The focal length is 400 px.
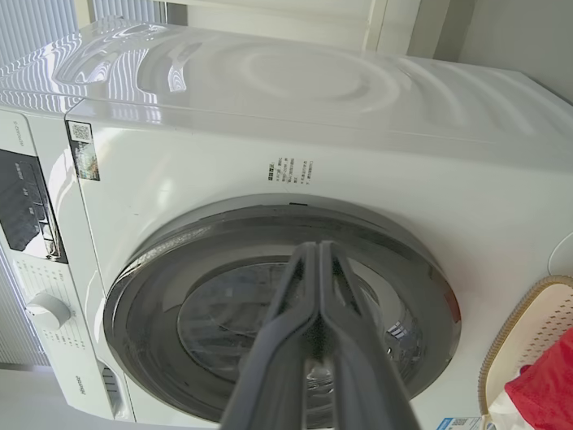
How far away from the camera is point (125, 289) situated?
1.561ft

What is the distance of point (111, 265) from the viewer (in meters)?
0.505

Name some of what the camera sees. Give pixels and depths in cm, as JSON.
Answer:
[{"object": "dark control panel", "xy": [18, 199], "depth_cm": 46.5}]

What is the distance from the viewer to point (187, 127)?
41.2cm

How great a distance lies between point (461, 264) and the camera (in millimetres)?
494

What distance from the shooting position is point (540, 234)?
1.534 feet

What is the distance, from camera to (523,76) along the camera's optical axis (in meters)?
0.790

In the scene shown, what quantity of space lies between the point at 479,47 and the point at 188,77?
0.810 m

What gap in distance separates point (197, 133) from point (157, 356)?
1.111 ft

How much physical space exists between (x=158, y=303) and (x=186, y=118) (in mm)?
242

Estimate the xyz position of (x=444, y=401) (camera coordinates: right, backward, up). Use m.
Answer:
(0.271, -0.662, -0.323)

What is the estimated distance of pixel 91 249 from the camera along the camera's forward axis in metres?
0.494

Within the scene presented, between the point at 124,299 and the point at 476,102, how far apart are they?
56.9 centimetres

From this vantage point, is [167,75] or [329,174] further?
[167,75]

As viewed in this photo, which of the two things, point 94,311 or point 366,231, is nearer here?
point 366,231

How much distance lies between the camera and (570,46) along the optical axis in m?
0.672

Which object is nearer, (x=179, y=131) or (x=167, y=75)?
(x=179, y=131)

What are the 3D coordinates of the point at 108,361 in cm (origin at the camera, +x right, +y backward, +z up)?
(-27.8, -62.6, -22.9)
